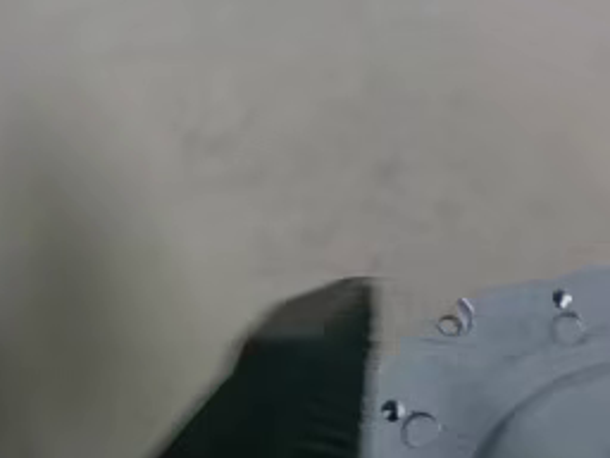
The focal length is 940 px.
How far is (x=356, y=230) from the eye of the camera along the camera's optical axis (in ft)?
0.583

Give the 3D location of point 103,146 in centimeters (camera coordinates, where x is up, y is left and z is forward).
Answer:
(1.6, 3.8, 18.8)

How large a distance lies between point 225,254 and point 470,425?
7.4 centimetres

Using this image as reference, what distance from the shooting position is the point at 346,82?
19.4 cm

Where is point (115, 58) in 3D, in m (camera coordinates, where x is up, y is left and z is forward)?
(0.034, 0.037, 0.197)

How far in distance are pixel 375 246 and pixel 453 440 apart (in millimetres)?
67

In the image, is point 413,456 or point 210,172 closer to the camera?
point 413,456

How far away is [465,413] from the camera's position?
4.53 inches

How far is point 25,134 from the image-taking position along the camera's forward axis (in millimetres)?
189

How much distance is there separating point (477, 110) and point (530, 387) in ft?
0.283

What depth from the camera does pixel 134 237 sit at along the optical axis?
0.179 m

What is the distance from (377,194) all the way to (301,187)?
0.015 metres

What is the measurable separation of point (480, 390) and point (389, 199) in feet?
0.228

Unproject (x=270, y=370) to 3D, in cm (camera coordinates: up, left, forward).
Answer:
(-1.1, 0.3, 7.7)

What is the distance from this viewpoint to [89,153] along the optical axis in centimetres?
18.7

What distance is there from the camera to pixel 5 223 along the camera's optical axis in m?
0.181

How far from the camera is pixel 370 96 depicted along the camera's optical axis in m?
0.192

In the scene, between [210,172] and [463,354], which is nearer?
[463,354]

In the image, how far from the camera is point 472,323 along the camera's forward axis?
123mm

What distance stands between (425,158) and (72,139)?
0.222 ft
